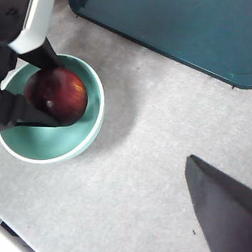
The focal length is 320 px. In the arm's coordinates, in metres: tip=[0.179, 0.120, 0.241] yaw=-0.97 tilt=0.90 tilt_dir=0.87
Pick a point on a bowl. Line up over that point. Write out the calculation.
Bowl: at (95, 115)
Spot straight below the gripper: (157, 224)
Gap right in the image ≈ -0.049 m
Gap up in the image ≈ 0.100 m
Image right, in the arm's axes = (cos(yaw), sin(yaw)) = (cos(-0.97), sin(-0.97)) = (0.565, -0.825)
Image up, in the arm's axes = (-sin(yaw), cos(yaw)) = (0.825, 0.565)
Move = gap right * image right + gap up * image up = -0.049 * (0.565, -0.825) + 0.100 * (0.825, 0.565) = (0.055, 0.097) m
Goal = tip + move = (0.179, 0.120) + (0.055, 0.097) = (0.234, 0.217) m
Distance to move = sqrt(0.055^2 + 0.097^2) = 0.112 m
Lined up before moving (within 0.02 m)? 0.112 >= 0.02, so no
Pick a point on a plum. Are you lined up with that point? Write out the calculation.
Plum: at (57, 93)
Spot straight below the gripper: (157, 224)
Gap right in the image ≈ -0.069 m
Gap up in the image ≈ 0.102 m
Image right, in the arm's axes = (cos(yaw), sin(yaw)) = (cos(-0.97), sin(-0.97)) = (0.565, -0.825)
Image up, in the arm's axes = (-sin(yaw), cos(yaw)) = (0.825, 0.565)
Move = gap right * image right + gap up * image up = -0.069 * (0.565, -0.825) + 0.102 * (0.825, 0.565) = (0.045, 0.115) m
Goal = tip + move = (0.179, 0.120) + (0.045, 0.115) = (0.224, 0.235) m
Distance to move = sqrt(0.045^2 + 0.115^2) = 0.123 m
Lined up (within 0.02 m)? 0.123 >= 0.02, so no
